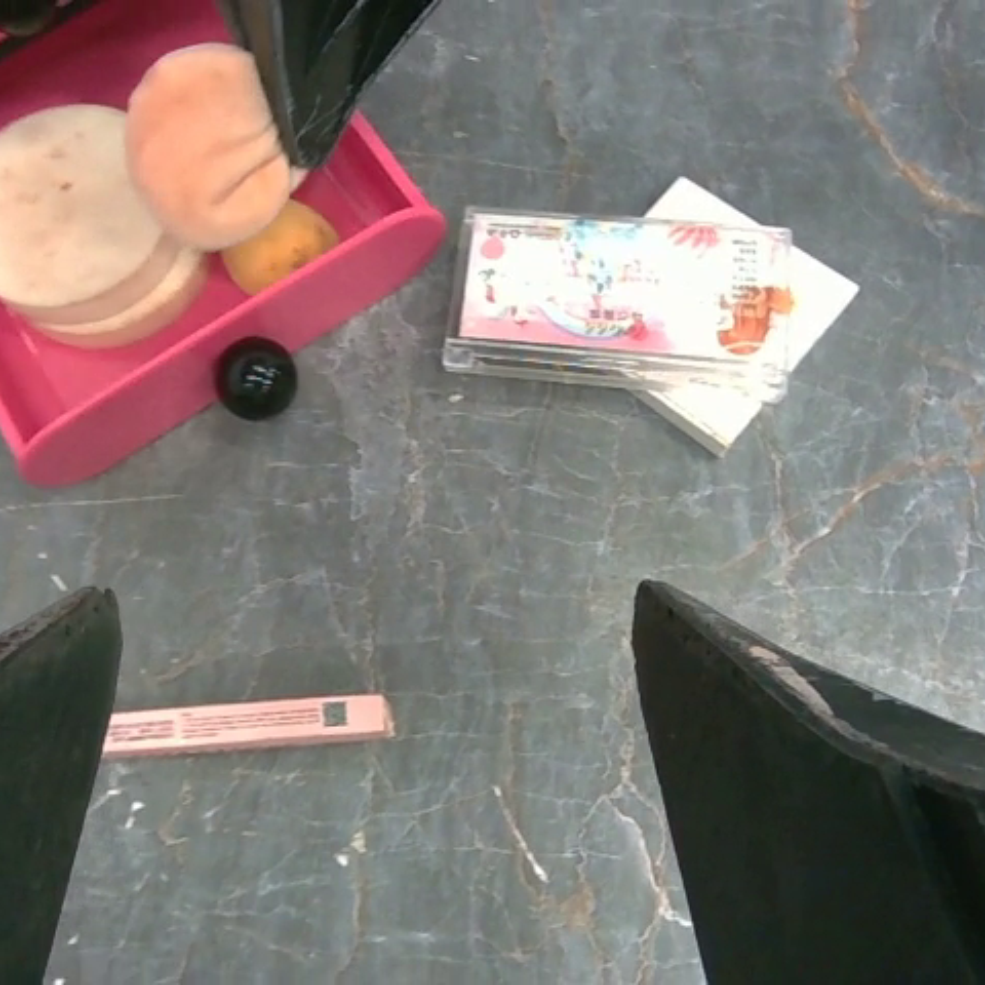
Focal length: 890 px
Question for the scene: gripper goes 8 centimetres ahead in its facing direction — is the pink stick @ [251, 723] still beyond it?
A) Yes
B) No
B
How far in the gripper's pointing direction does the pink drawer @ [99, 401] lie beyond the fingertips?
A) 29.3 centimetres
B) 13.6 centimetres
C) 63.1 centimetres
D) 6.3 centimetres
B
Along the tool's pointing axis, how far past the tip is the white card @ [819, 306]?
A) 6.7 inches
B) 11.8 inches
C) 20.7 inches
A
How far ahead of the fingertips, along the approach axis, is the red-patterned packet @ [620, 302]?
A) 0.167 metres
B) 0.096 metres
A
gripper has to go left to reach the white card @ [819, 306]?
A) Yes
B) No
B
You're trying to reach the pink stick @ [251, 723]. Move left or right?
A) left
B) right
A
